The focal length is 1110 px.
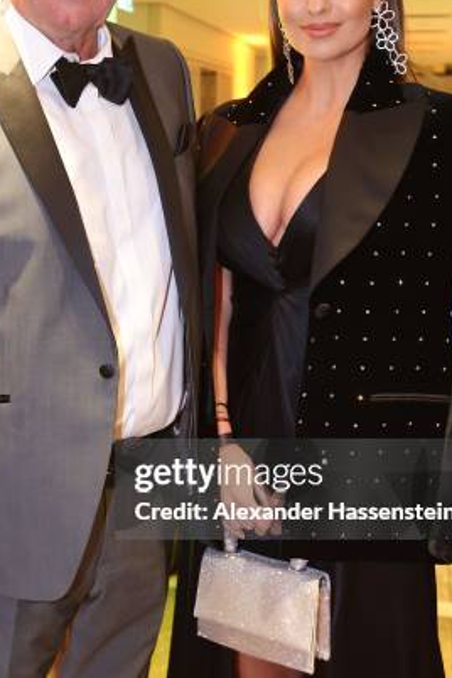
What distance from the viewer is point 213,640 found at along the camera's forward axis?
210 centimetres

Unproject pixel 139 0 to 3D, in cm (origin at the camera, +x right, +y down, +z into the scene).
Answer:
(-83, -324, 1055)

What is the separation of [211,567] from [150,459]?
262 millimetres

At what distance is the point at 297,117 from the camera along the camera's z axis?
2149 millimetres

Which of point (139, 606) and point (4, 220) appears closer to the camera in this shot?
point (4, 220)

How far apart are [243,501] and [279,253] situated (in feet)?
1.56

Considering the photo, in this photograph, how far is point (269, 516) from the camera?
210cm

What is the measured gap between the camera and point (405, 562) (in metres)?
2.14

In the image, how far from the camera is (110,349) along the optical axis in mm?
1782

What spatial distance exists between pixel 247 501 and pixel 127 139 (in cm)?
71

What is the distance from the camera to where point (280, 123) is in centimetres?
218

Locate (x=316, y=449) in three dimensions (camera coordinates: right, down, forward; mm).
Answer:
(166, 203, 2053)

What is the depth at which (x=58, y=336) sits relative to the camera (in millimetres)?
1768

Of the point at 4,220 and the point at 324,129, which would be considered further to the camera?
the point at 324,129

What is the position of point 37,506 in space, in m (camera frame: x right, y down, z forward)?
(-0.31, 0.28, 1.82)

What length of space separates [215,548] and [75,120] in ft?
2.76

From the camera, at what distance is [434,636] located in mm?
2179

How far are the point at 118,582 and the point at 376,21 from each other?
44.3 inches

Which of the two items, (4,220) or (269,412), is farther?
(269,412)

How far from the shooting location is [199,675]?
7.58 ft

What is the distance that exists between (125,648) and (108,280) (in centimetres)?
71
